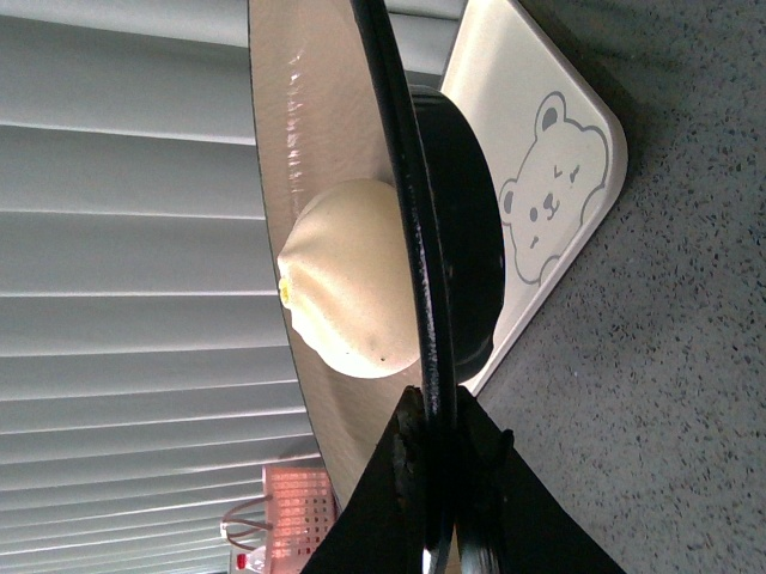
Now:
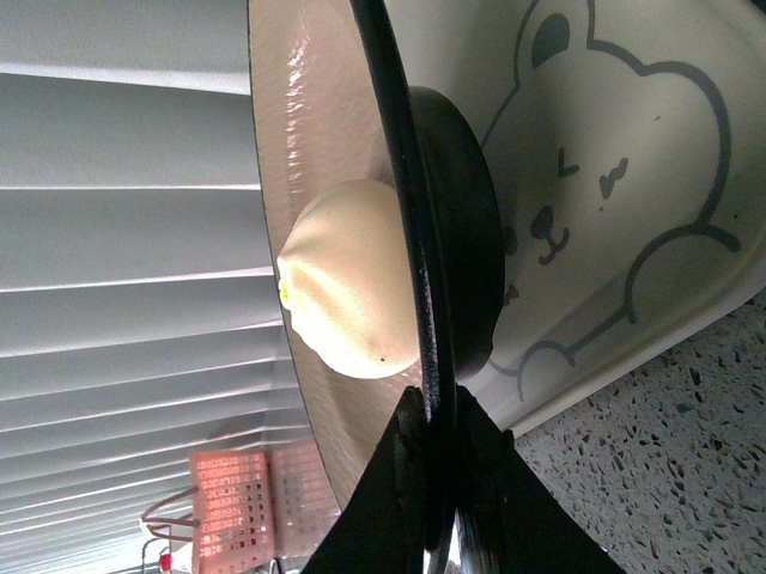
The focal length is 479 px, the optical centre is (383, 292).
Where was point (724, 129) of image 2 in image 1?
[605, 148]
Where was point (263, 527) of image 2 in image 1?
hidden
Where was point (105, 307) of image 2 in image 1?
[230, 316]
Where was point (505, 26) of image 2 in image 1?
[530, 112]
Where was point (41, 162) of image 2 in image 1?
[223, 198]
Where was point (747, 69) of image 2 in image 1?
[609, 127]
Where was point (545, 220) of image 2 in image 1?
[549, 199]
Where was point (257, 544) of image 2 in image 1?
hidden
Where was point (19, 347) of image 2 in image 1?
[165, 344]
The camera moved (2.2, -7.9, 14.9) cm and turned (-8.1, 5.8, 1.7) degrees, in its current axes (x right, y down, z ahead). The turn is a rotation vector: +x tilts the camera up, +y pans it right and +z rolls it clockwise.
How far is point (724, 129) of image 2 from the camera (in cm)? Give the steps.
In image 1: (605, 148)
Lens distortion: small
With the camera's turn undone = (605, 148) rotated by (8.1, -5.8, -1.7) degrees = (553, 72)
Parallax in x = 553 − 724 = -171 px
Pixels from centre = 553 − 383 = 170 px
Depth = (focal length × move right − pixels from centre × move ahead) ÷ parallax = (479 × 2.2 − 170 × 14.9) ÷ (-171) = (1053.8 − 2533) ÷ (-171) = -1479.2 ÷ (-171) = 8.7 cm
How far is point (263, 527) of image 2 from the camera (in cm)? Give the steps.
In image 1: hidden, so can't triangulate
Estimated depth ≈ 99.2 cm
